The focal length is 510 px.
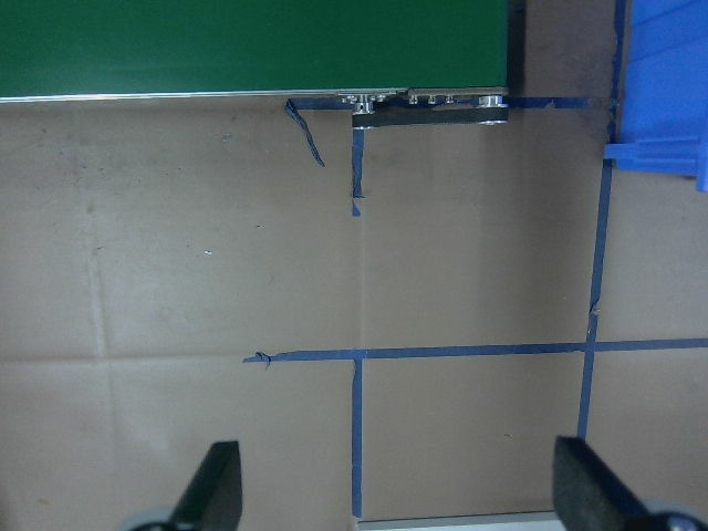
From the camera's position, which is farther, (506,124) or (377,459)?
(377,459)

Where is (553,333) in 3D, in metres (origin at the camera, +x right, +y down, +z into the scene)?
(0.202, 0.069, 0.526)

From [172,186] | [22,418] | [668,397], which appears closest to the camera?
[172,186]

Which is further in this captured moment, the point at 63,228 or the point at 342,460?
the point at 342,460

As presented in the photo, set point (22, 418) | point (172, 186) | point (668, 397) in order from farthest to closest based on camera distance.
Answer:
point (668, 397) → point (22, 418) → point (172, 186)

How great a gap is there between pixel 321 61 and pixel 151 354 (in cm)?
32.0

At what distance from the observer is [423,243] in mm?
498

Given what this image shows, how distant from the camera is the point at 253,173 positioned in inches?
18.68

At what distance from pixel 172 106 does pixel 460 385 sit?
387 millimetres

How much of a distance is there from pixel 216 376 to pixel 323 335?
0.12m

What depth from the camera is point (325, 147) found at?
0.47 metres

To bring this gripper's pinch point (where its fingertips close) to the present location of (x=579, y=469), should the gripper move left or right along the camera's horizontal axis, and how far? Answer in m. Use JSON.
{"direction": "right", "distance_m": 0.044}

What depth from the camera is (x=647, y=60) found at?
1.437ft

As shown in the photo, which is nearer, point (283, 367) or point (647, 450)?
point (283, 367)

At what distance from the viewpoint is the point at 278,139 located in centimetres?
47.0

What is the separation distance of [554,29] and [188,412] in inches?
19.89

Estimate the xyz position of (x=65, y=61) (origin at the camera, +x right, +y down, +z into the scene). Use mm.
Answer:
(-215, -151, 379)

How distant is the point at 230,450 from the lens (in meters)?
0.14

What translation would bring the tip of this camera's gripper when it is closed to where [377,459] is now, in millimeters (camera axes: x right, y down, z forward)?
(11, 147, 383)

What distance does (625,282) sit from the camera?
51.9cm

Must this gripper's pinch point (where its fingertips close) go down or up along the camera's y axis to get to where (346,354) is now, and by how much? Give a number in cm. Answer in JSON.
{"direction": "down", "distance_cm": 3.2}

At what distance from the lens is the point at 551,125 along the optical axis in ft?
1.58

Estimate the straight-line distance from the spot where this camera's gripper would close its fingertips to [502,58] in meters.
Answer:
0.33

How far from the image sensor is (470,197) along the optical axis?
491 mm

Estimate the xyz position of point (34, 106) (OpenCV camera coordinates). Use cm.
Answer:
(-28.3, -14.0, 45.1)

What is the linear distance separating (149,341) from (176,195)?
5.74 inches

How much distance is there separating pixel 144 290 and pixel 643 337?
19.86 inches
